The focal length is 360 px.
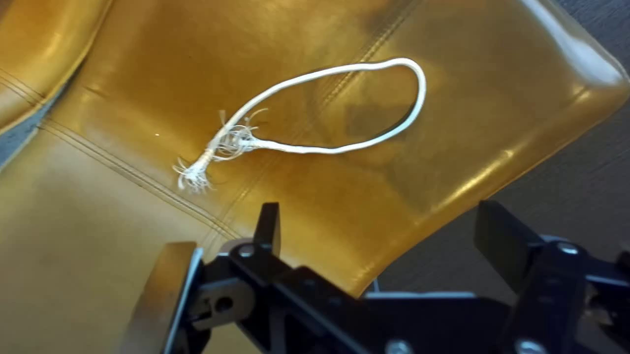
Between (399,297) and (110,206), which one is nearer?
(399,297)

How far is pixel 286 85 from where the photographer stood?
0.371m

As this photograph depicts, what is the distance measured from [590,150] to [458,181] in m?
1.110

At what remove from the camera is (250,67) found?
36.4 cm

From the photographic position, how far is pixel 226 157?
410mm

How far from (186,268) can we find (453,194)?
36.6 centimetres

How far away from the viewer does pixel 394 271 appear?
1471 mm

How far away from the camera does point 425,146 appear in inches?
15.60

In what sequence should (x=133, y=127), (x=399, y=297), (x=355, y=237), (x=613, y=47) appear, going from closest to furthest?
(x=399, y=297), (x=133, y=127), (x=355, y=237), (x=613, y=47)

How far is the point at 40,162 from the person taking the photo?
1.095ft

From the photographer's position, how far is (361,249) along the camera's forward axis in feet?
1.516

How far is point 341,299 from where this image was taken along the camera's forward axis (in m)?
0.088

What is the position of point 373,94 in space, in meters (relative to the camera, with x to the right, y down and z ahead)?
(0.061, -0.086, 0.375)

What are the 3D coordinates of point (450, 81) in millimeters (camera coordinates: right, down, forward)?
(137, -97, 365)

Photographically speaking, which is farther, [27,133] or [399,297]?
[27,133]

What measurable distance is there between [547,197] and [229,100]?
51.96 inches

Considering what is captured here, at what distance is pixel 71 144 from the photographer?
35.4cm

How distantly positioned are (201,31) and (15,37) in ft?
0.553

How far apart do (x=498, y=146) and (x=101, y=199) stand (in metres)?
0.412

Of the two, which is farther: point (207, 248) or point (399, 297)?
point (207, 248)

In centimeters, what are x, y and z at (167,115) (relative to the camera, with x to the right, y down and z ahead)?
(-15.7, -6.6, 38.5)

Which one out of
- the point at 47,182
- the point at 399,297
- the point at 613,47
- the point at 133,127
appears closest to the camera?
the point at 399,297

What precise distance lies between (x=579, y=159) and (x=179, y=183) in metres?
1.333
